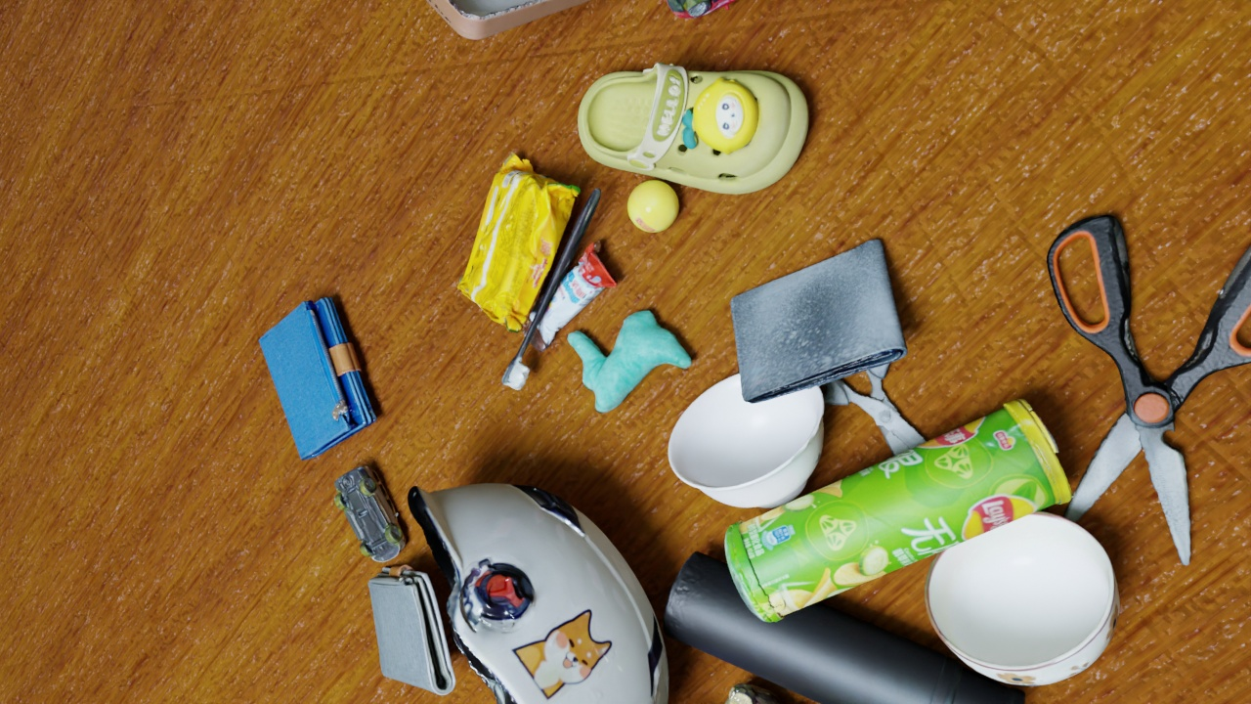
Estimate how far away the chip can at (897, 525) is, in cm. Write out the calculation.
Edges: (732, 576), (1056, 444)
Physical size across the line of sight ≈ 23.2 cm
Size in pixels = √((1056 − 732)² + (576 − 444)²) = 350 px
Focal length ≈ 900 px
Distance from the camera = focal length × physical size / size in pixels = 900 × 23.2 / 350 = 59.7 cm
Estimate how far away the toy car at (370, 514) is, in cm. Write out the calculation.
Edges: (346, 472), (394, 558)
Physical size across the line of sight ≈ 9.2 cm
Size in pixels = √((394 − 346)² + (558 − 472)²) = 98 px
Distance from the camera = focal length × physical size / size in pixels = 900 × 9.2 / 98 = 84.5 cm
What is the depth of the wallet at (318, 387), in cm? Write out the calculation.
Edges: (293, 309), (340, 443)
Physical size across the line of sight ≈ 13.6 cm
Size in pixels = √((340 − 293)² + (443 − 309)²) = 142 px
Distance from the camera = focal length × physical size / size in pixels = 900 × 13.6 / 142 = 86.2 cm
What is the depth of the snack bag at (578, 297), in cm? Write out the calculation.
Edges: (531, 342), (608, 271)
Physical size across the line of sight ≈ 8.7 cm
Size in pixels = √((608 − 531)² + (342 − 271)²) = 105 px
Distance from the camera = focal length × physical size / size in pixels = 900 × 8.7 / 105 = 74.6 cm
